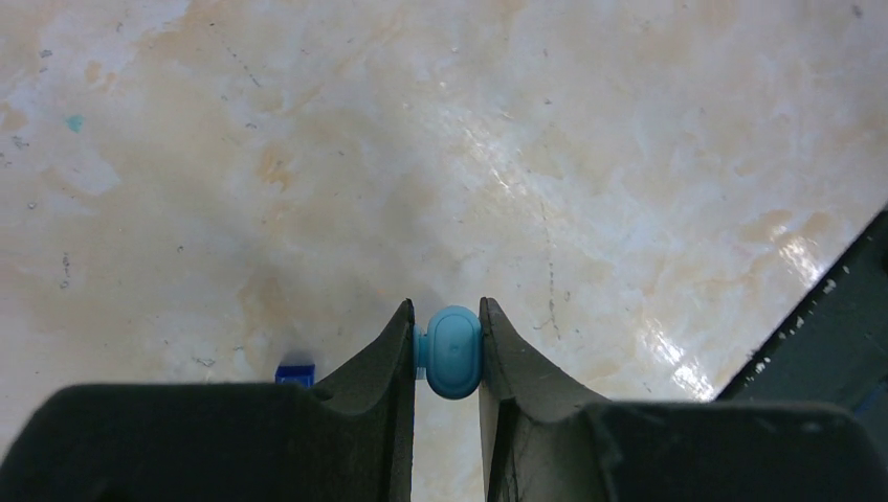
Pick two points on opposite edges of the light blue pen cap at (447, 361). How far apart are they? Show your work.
Actual span ~ 2.2 cm
Endpoints: (447, 307), (447, 398)
Apparent span = 398 - 307 = 91 px
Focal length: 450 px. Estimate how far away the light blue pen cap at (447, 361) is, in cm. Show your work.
Distance from the camera = focal length * actual span / apparent span = 450 * 2.2 / 91 = 10.9 cm
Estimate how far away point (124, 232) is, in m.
0.147
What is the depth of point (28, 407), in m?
0.146
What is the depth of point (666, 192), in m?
0.193
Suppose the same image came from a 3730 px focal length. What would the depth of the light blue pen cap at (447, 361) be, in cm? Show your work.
Distance from the camera = focal length * actual span / apparent span = 3730 * 2.2 / 91 = 90.2 cm
